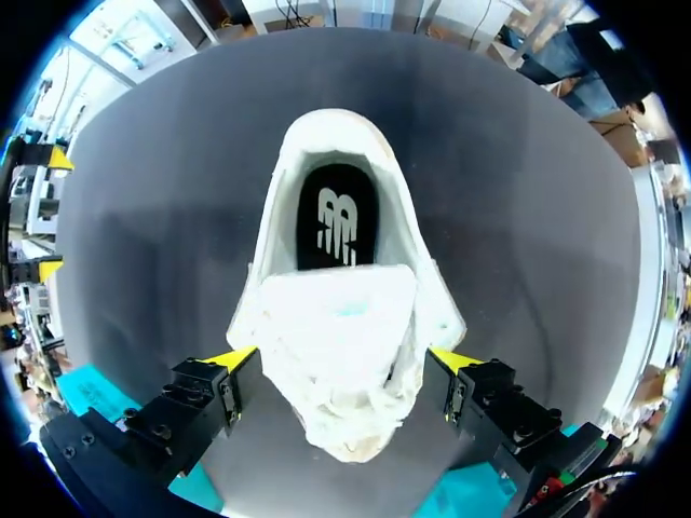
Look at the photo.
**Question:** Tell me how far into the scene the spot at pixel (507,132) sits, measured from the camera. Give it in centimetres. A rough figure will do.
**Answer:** That's 19 centimetres.

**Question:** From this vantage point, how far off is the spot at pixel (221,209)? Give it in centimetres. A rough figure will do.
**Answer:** Looks like 21 centimetres.

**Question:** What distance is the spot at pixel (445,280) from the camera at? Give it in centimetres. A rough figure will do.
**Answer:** Its depth is about 20 centimetres.

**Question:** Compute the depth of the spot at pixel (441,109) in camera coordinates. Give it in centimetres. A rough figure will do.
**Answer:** The spot at pixel (441,109) sits about 20 centimetres away.

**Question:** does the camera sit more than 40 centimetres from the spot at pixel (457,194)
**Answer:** No

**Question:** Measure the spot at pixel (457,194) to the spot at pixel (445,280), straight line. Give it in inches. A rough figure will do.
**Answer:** It comes to 3 inches.

